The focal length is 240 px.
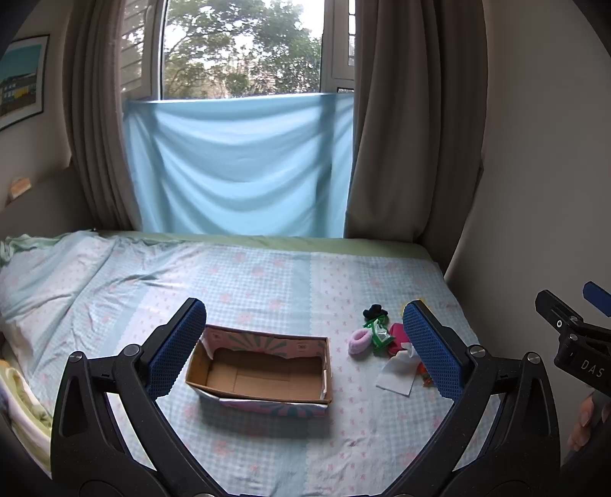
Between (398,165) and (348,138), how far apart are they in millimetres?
307

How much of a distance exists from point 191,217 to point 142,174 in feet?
1.378

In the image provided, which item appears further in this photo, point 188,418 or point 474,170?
point 474,170

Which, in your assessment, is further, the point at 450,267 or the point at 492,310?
the point at 450,267

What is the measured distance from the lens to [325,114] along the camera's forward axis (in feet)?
3.212

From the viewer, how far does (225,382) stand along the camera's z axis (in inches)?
19.11

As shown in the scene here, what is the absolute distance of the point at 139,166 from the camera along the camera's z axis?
1.083m

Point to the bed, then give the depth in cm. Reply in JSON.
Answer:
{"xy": [267, 275], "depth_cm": 83.6}

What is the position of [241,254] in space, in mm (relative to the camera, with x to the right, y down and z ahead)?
(-263, 82, 928)

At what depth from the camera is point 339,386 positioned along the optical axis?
50.0 cm

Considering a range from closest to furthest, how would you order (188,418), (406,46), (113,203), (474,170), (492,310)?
1. (188,418)
2. (406,46)
3. (492,310)
4. (474,170)
5. (113,203)

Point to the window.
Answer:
[241,50]

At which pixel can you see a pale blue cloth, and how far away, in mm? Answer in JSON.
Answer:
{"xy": [241, 168], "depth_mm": 1113}

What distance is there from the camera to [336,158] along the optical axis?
1.089m

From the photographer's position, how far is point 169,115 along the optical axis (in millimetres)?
952

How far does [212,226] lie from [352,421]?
118.7cm

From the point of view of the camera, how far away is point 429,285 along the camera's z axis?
0.789 meters

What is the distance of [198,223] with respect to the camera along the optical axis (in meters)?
1.276

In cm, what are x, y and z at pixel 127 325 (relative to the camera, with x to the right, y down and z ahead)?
(-60.1, 30.6, 57.7)

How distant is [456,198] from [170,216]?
1.526 meters
